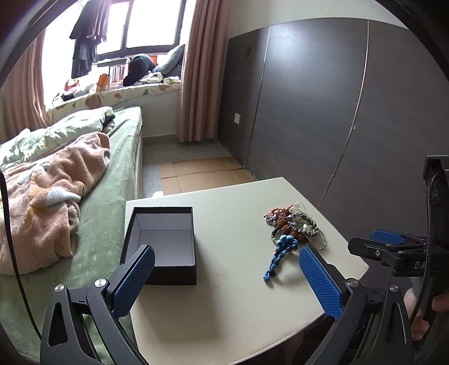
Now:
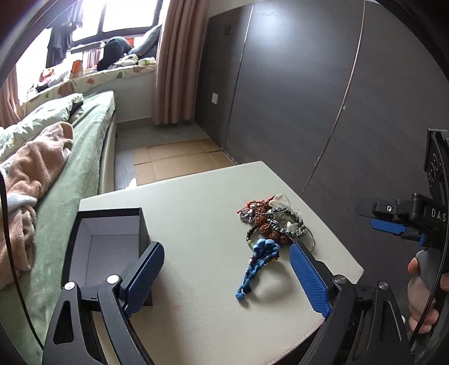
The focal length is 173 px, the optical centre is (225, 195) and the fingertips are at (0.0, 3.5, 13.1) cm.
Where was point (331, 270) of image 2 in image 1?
[342, 274]
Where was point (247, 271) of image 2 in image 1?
[272, 260]
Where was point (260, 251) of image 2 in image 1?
[282, 245]
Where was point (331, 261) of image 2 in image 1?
[340, 258]
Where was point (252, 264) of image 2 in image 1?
[276, 254]
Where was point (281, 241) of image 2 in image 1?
[298, 239]
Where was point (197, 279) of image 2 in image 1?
[232, 265]
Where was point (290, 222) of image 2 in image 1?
[305, 224]
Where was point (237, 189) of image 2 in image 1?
[261, 199]
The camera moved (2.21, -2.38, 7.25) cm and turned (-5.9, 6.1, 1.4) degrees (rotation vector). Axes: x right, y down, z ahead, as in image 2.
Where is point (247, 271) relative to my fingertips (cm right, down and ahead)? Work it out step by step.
In image 1: (272, 260)
Lens distortion: small
With the camera's turn undone = (272, 260) rotated by (5.9, -6.1, -1.4) degrees = (253, 238)
Shift in y = 238 − 271 = -33 px
Pixels from centre = 238 − 195 = 43 px
Depth = (focal length × move down − pixels from centre × move ahead) ÷ shift = (173 × (-2.38) − 43 × 7.25) ÷ (-33) = (-411.74 − 311.75) ÷ (-33) = -723.49 ÷ (-33) = 21.9 cm
Right of the camera ≈ 3.0 cm
Down from the camera ≈ 10.4 cm
Offset = (right, down, depth) − fingertips = (3.0, 10.4, 21.9) − (0.0, 3.5, 13.1) = (3.0, 6.9, 8.8) cm
Between the fingers? no
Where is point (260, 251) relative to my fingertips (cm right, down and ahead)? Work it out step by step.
In image 1: (282, 245)
Lens distortion: small
With the camera's turn undone = (282, 245) rotated by (5.9, -6.1, -1.4) degrees = (262, 224)
Shift in y = 224 − 251 = -27 px
Pixels from centre = 224 − 195 = 29 px
Depth = (focal length × move down − pixels from centre × move ahead) ÷ shift = (173 × (-2.38) − 29 × 7.25) ÷ (-27) = (-411.74 − 210.25) ÷ (-27) = -621.99 ÷ (-27) = 23.0 cm
Right of the camera ≈ 4.9 cm
Down from the camera ≈ 7.9 cm
Offset = (right, down, depth) − fingertips = (4.9, 7.9, 23.0) − (0.0, 3.5, 13.1) = (4.9, 4.4, 9.9) cm
Between the fingers? no
